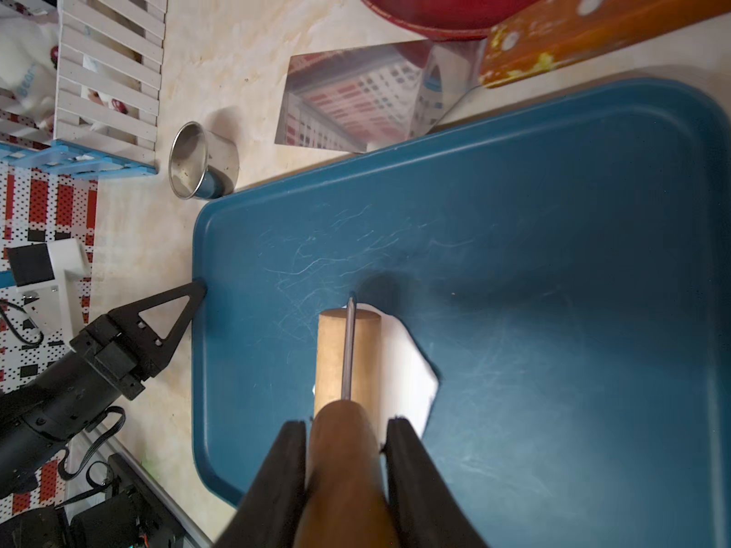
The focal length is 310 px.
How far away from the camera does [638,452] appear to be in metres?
0.139

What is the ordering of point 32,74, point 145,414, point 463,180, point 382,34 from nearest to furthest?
point 463,180 → point 382,34 → point 145,414 → point 32,74

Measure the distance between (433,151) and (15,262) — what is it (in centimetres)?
32.2

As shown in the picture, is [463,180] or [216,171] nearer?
[463,180]

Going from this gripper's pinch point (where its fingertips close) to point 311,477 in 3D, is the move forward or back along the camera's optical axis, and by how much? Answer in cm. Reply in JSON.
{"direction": "back", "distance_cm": 2.3}

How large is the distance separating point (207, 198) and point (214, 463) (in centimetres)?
23.8

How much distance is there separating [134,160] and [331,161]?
0.311 metres

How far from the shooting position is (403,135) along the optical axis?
19.3 centimetres

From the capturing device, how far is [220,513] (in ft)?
0.937

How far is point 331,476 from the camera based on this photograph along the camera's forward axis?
7.3 cm

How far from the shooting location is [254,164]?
0.859ft

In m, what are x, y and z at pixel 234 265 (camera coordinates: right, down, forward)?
(-0.119, -0.007, 0.268)

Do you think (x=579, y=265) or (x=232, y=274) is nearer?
(x=579, y=265)

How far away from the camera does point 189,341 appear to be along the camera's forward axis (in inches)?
12.38

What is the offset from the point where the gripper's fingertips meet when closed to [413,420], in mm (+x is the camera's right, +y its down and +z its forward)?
(34, 30, 85)

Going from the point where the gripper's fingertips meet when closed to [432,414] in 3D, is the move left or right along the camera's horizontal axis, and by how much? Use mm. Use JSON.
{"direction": "right", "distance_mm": 44}

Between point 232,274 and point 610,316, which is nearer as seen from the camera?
point 610,316

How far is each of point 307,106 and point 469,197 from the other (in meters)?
0.142

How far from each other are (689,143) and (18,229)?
2.579ft

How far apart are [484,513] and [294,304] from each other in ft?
0.538

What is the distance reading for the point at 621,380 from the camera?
142 mm

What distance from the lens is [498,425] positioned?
16.5 centimetres

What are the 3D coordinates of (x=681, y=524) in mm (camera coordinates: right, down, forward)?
(125, 93, 133)

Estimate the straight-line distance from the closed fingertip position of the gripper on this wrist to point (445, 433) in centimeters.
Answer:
10.2

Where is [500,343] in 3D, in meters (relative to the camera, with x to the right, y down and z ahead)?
(0.069, 0.033, 0.164)

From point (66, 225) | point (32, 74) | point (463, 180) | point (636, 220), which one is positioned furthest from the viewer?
point (66, 225)

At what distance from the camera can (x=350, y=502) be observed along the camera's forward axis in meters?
0.063
